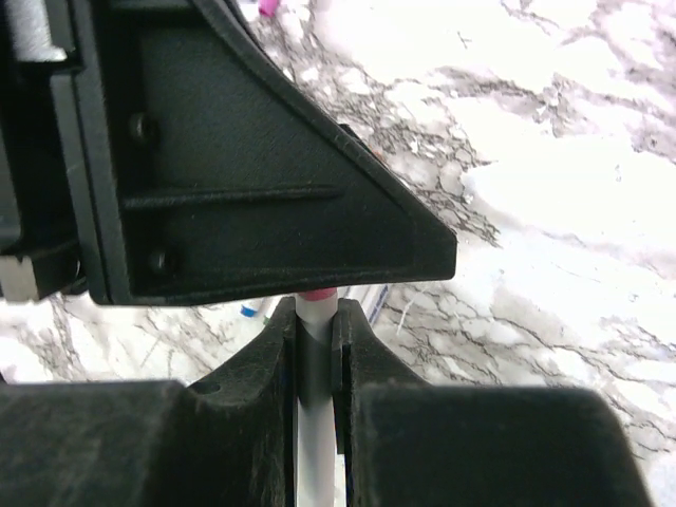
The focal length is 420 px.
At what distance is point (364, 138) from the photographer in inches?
12.33

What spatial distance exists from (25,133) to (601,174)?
286mm

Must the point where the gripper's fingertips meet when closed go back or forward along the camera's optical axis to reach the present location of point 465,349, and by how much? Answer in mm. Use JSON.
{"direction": "forward", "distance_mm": 116}

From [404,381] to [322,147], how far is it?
5.5 centimetres

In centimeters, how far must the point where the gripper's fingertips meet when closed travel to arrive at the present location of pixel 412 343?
14.4

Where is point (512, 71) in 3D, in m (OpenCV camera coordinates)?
(0.120, -0.128, 0.286)

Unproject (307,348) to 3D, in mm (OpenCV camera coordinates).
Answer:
(-9, 27, 122)

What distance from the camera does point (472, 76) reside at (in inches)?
11.60

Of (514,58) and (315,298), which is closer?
(315,298)

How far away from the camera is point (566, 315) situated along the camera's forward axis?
24.9 centimetres

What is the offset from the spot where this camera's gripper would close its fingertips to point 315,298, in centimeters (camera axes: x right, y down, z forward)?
(0.0, -0.6, -2.9)

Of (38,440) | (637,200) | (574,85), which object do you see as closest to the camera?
(38,440)

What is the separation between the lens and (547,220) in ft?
0.859

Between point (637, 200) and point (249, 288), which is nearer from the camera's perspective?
point (249, 288)

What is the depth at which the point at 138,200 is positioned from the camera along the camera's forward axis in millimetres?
87

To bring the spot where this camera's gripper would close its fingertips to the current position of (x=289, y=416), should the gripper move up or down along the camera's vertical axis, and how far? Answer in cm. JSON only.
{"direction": "down", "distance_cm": 1.8}

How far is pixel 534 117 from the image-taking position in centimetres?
27.5

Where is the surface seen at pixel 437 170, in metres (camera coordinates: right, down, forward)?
(0.068, -0.059, 0.291)

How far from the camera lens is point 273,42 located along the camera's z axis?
1.176 feet

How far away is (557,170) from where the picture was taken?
0.265m

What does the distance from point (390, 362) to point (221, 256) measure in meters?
0.048

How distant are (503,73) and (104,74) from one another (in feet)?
0.912

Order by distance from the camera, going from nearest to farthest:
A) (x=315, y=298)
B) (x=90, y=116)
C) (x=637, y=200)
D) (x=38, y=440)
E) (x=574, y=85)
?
(x=38, y=440), (x=90, y=116), (x=315, y=298), (x=637, y=200), (x=574, y=85)

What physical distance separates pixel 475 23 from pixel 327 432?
0.301m

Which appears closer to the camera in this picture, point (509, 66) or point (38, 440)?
point (38, 440)

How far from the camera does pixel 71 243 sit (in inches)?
3.41

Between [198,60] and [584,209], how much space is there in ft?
0.811
